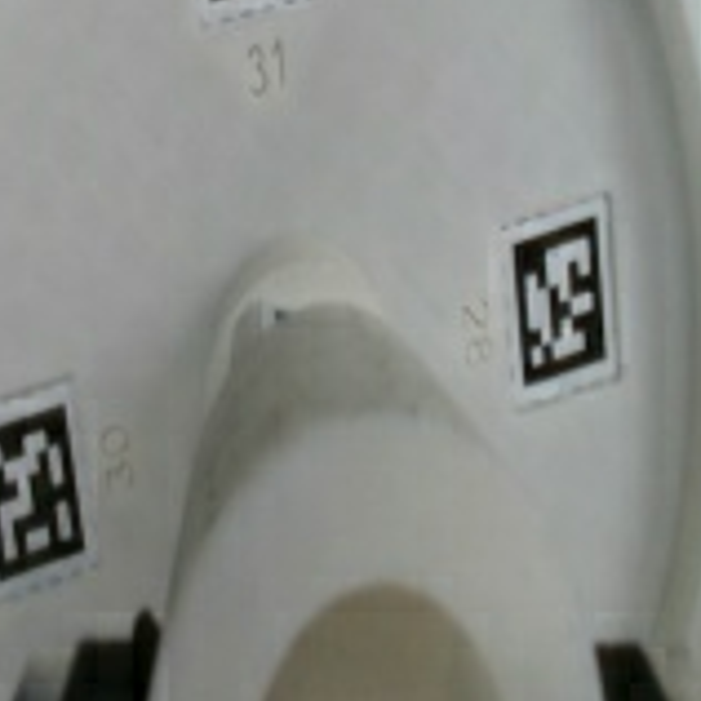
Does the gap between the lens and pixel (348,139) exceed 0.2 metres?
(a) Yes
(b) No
b
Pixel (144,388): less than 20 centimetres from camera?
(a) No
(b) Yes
b
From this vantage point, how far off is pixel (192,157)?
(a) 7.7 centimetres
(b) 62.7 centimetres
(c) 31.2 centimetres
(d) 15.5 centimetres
d
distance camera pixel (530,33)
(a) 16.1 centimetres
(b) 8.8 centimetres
a
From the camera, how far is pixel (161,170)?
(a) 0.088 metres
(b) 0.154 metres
b
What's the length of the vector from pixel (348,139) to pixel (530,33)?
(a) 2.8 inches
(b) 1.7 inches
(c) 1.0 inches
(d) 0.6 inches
b
